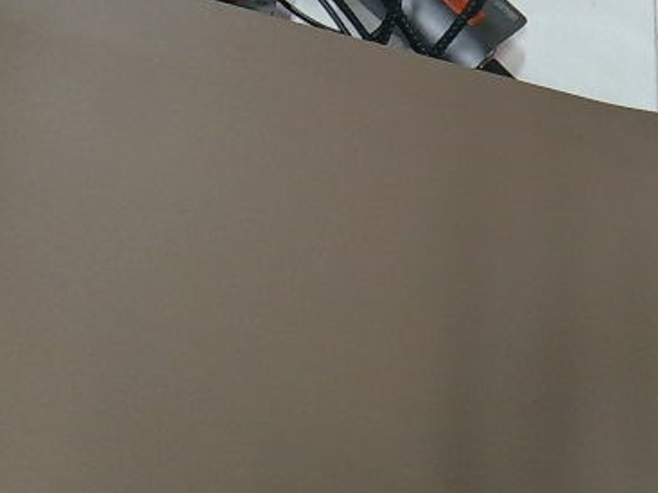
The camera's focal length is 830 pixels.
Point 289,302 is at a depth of 13in.
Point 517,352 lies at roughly 13in from the camera.
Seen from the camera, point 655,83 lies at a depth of 20in.
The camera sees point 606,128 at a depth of 15in.
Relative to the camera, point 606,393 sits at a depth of 13in.
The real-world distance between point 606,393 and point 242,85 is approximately 8in.
